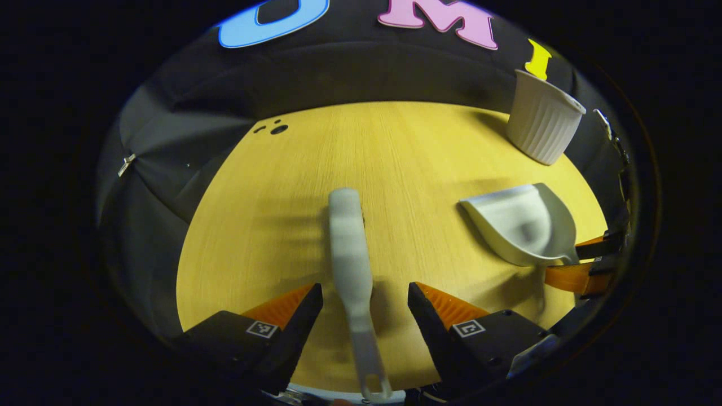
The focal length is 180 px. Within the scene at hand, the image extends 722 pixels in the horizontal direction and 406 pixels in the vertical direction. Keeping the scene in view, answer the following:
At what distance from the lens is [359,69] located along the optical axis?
0.372 m

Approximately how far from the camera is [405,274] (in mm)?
197

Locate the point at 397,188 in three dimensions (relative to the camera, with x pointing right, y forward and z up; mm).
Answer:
(58, 280, 32)

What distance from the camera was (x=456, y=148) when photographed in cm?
33.3

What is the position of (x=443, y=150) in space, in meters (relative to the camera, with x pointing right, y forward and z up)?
(0.170, 0.329, 0.129)

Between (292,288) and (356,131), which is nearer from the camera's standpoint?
(292,288)

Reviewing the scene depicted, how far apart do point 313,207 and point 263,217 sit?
89mm

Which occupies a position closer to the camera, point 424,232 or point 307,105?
point 424,232

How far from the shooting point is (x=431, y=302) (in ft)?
0.339

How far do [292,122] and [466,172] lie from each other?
1.645 ft

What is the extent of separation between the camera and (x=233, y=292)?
0.611 ft

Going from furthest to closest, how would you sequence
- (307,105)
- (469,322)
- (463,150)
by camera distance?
(307,105)
(463,150)
(469,322)

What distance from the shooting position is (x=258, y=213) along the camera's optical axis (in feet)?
0.893

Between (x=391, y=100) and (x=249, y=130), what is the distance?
53.4 centimetres

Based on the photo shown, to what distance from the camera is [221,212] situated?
283 mm

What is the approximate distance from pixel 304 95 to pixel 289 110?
9.0cm

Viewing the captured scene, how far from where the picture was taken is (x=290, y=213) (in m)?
0.267

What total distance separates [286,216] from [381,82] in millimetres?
506

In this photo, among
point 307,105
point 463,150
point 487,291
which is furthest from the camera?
point 307,105

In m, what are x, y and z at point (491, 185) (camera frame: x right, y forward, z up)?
(0.238, 0.264, 0.043)

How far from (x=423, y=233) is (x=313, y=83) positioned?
1.772 ft

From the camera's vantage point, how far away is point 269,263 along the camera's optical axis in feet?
0.714

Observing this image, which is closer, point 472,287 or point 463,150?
point 472,287
